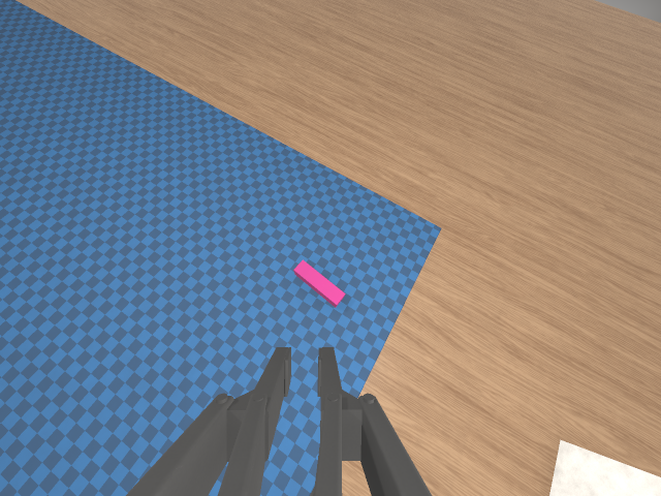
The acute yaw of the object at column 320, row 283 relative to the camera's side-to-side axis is 39 degrees.
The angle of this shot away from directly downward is 22 degrees.
